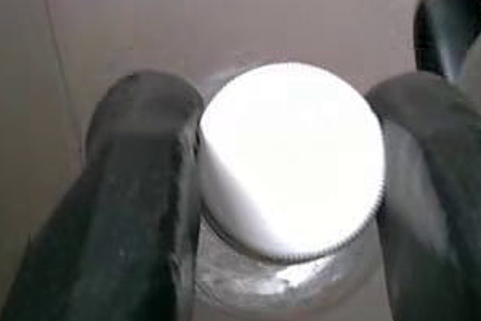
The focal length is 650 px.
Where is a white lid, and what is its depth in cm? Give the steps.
Pixel: (291, 138)
Edge pixels: (292, 63), (292, 259)
Apparent span = 259 − 63 = 196 px
Actual span ≈ 2.7 cm
Distance from the camera = focal length × actual span / apparent span = 650 × 2.7 / 196 = 9.0 cm
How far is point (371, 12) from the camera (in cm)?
60.7
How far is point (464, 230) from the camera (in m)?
0.06
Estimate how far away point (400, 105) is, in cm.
8.7
